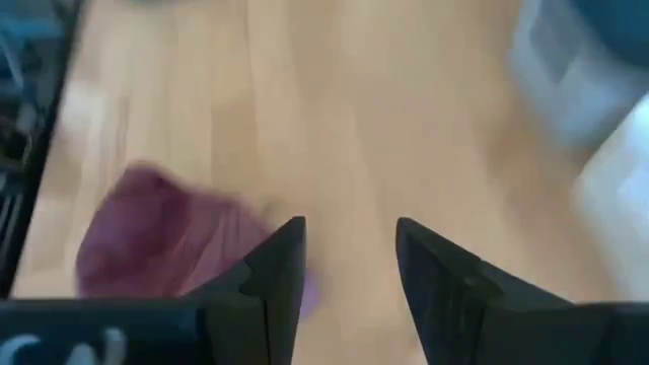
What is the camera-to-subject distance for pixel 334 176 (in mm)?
284

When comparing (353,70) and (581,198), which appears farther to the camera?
(353,70)

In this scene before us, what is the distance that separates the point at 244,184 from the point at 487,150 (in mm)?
209

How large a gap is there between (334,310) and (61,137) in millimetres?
352

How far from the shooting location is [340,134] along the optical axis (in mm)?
299

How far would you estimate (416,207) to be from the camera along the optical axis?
26.0 centimetres

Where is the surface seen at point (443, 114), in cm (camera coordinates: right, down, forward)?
(10.5, -6.1, 28.8)

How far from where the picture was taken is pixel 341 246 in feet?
0.85

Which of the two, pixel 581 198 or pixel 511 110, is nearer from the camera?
pixel 581 198

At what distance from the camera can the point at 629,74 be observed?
197mm

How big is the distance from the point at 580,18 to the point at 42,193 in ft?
1.61

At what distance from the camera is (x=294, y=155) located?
299 millimetres

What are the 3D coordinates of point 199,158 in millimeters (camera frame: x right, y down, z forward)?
(-120, -24, 317)

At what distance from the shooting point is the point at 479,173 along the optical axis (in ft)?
0.86

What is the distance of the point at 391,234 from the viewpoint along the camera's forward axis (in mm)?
255

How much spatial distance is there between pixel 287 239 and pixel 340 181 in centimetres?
19.8

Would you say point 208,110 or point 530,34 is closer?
point 530,34

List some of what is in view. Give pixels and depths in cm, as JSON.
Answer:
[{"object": "maroon hat", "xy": [163, 233], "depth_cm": 25.1}]
